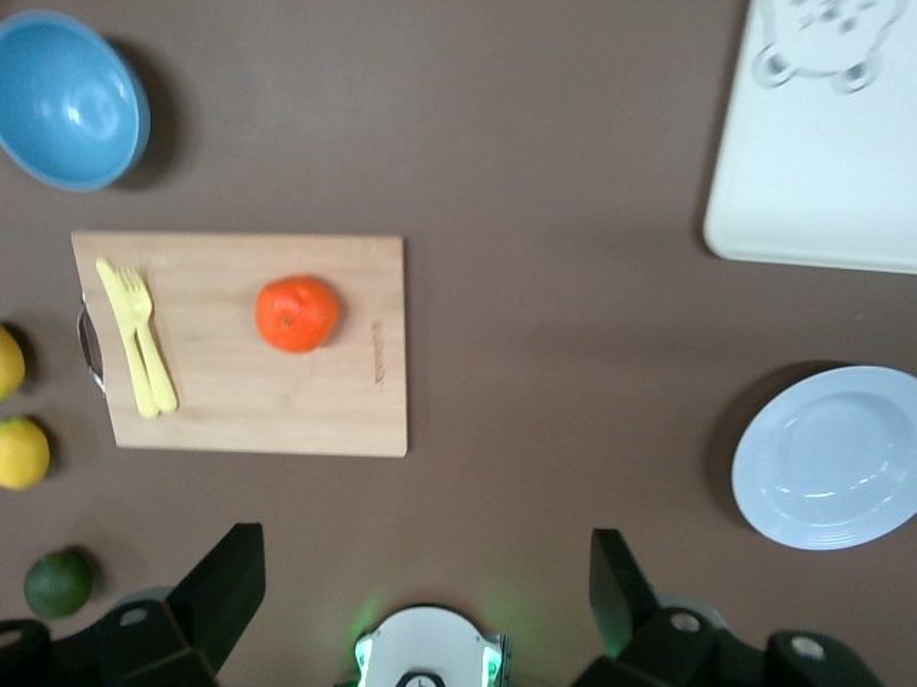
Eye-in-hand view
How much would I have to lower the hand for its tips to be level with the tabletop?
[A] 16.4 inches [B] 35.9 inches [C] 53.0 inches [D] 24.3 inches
A
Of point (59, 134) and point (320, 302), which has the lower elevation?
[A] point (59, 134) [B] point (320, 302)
A
